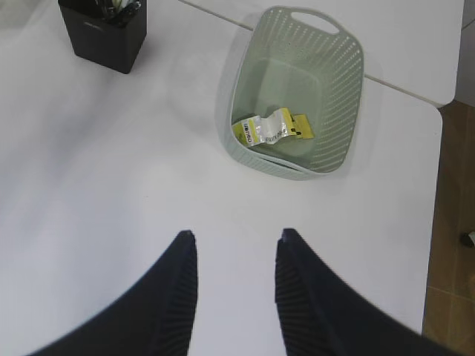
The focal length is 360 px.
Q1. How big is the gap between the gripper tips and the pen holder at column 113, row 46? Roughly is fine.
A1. 15in

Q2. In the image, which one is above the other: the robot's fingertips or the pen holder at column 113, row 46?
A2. the pen holder at column 113, row 46

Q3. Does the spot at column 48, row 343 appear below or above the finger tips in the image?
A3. below

